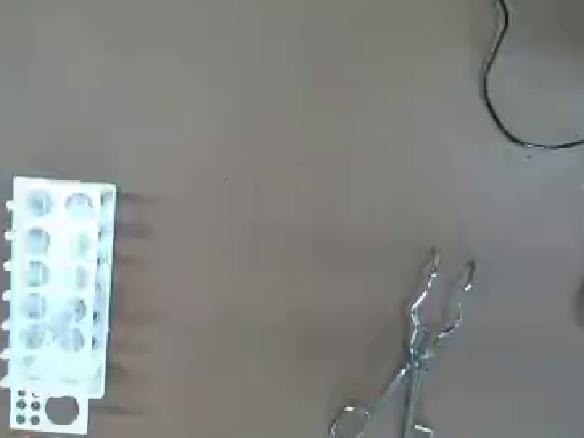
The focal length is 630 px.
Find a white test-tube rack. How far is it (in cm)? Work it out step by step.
Location: (60, 305)
Endpoints: (49, 431), (64, 181)
Apparent span = √((64 − 49)² + (431 − 181)²) = 250 px
Actual span ≈ 22.3 cm
Distance = focal length × actual span / apparent span = 630 × 22.3 / 250 = 56.2 cm
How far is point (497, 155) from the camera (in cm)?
61.6
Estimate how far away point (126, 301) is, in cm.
63.8
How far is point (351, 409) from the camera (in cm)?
65.9
